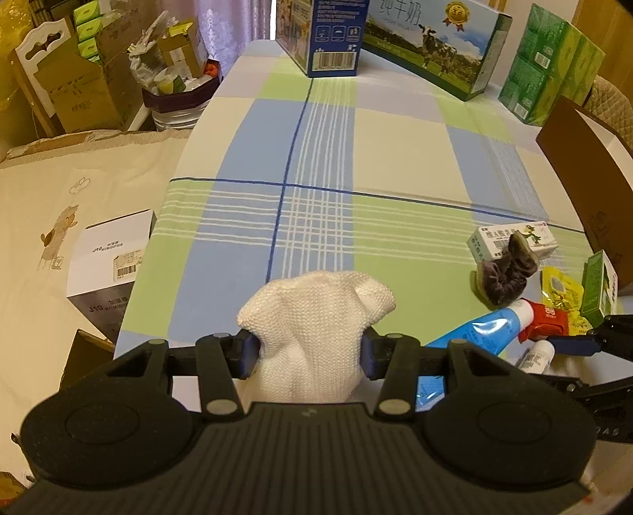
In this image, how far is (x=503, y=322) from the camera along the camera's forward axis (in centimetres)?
21.4

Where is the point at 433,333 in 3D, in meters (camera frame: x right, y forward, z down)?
(0.105, 0.234, 0.068)

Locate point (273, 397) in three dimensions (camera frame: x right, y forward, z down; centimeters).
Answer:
(-1.7, 12.3, 6.5)

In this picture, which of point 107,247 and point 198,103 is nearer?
point 107,247

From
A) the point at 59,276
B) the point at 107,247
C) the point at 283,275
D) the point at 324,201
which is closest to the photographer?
the point at 283,275

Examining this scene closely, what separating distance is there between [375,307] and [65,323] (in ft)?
1.98

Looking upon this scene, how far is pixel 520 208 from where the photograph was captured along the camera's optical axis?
1.070 feet

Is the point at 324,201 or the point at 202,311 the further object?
the point at 324,201

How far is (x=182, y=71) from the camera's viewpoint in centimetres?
77.5

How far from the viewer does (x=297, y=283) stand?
0.13 meters

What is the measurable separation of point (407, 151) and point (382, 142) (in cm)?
3.5

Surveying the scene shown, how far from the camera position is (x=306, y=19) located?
0.36 m

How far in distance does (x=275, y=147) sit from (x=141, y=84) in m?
0.78

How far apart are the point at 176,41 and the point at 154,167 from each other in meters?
0.45

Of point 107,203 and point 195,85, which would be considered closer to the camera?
point 107,203

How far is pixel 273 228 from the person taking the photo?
278mm

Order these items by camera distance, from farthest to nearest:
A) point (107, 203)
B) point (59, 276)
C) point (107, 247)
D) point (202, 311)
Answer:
point (107, 203), point (59, 276), point (107, 247), point (202, 311)

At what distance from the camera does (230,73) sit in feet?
1.42

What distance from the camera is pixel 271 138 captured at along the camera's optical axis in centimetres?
34.5

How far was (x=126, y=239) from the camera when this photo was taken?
341 mm

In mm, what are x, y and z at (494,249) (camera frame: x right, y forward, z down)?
(182, 256, -4)

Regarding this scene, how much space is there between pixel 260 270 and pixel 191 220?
0.09 meters

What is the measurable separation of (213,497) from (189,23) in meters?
1.09
